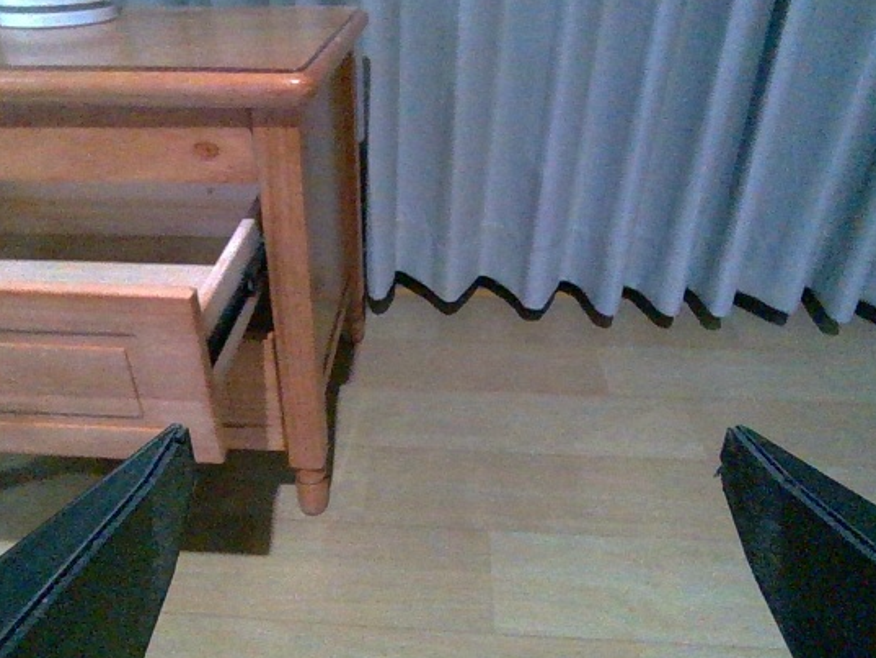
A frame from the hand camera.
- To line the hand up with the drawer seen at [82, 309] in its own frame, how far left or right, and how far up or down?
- 20.8 cm to the left and 13.5 cm down
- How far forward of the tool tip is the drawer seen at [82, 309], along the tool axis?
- 27.2 cm
